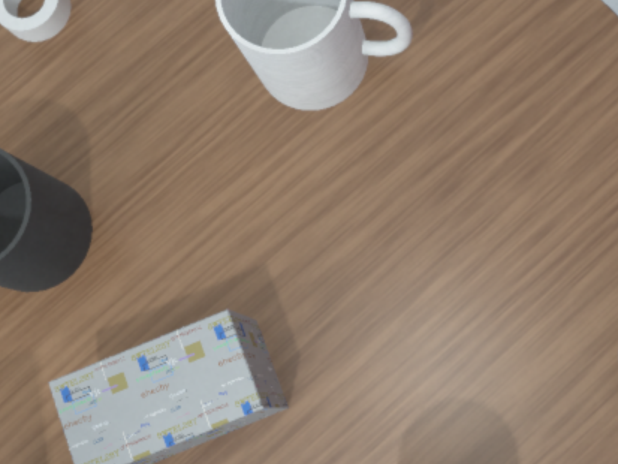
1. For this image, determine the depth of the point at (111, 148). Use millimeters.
~643 millimeters.
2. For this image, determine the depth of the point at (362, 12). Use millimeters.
~534 millimeters.
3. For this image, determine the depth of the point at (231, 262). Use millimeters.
~608 millimeters.
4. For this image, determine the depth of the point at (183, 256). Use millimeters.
~616 millimeters.
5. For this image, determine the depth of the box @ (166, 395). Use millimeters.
~526 millimeters.
